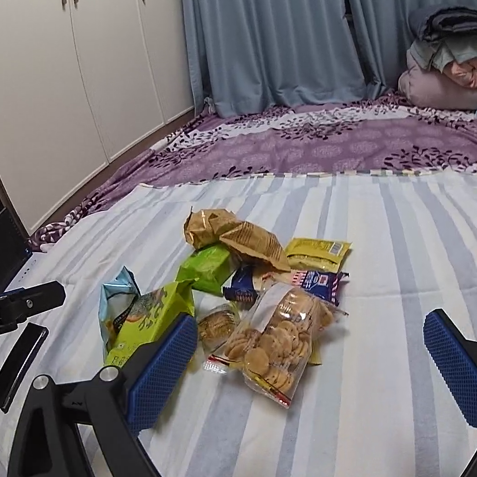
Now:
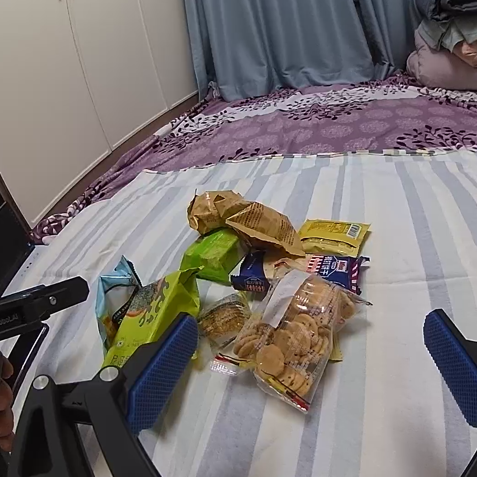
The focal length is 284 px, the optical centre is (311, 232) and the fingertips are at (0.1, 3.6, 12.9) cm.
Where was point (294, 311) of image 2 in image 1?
[278, 318]
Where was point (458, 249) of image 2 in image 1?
[433, 265]
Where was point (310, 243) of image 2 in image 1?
[295, 259]
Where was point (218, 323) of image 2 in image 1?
[211, 329]
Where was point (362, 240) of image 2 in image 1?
[343, 257]
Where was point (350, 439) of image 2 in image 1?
[327, 433]
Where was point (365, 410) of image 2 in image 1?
[341, 407]
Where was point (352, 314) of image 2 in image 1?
[330, 322]
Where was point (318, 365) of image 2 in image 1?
[299, 366]
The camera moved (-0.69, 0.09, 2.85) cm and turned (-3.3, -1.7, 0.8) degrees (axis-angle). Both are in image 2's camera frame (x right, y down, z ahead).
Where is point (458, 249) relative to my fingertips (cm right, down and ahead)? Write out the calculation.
In image 1: (433, 265)
Lens distortion: too large to triangulate
Depth ≈ 26.4 cm
Right of the camera ≈ 15.3 cm
Down from the camera ≈ 1.7 cm
Offset = (right, down, depth) - fingertips = (15.3, 1.7, 26.4) - (0.1, 3.6, 12.9) = (15.2, -1.9, 13.5) cm
Between the fingers? no
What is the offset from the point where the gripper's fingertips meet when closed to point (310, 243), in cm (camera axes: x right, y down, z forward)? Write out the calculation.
In image 1: (295, 259)
Lens distortion: small
Without the rotation = (295, 259) rotated by (3.3, 1.7, -0.8) degrees = (304, 243)
Disparity in x = 304 - 310 = -6 px, too small to triangulate
Depth ≈ 28.8 cm
Right of the camera = (x - centre x) * depth / focal length = (310 - 311) * 28.8 / 284 = -0.1 cm
Down from the camera = (y - centre y) * depth / focal length = (243 - 232) * 28.8 / 284 = 1.1 cm
Offset = (right, down, depth) - fingertips = (-0.1, 1.1, 28.8) - (0.1, 3.6, 12.9) = (-0.2, -2.5, 15.9) cm
Between the fingers? no
